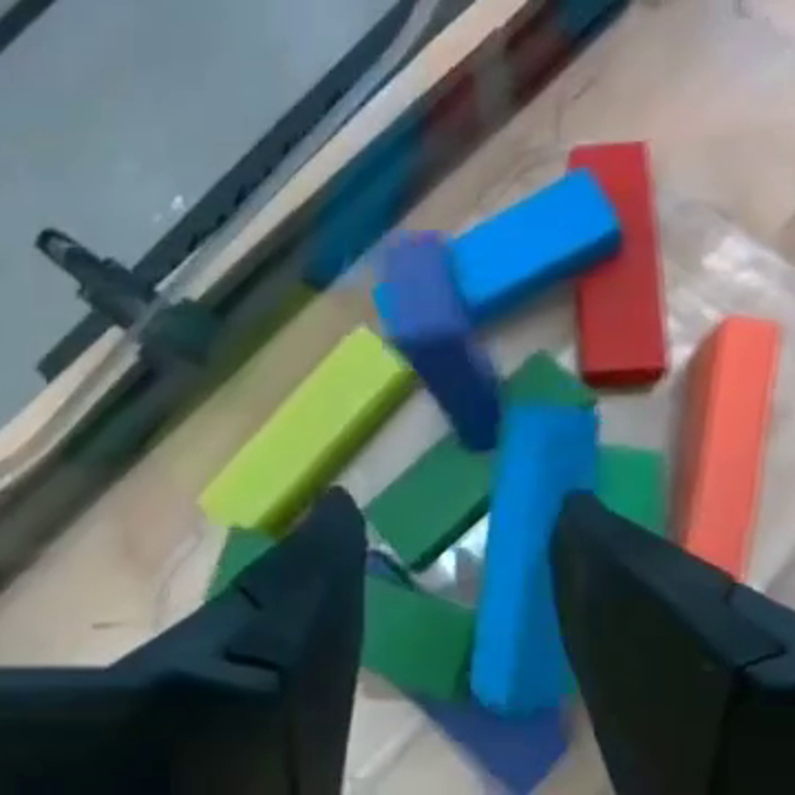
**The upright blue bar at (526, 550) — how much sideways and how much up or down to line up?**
Shift 2.4 cm right and 3.8 cm down.

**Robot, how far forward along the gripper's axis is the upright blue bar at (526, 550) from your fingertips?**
Looks like 5.7 cm.

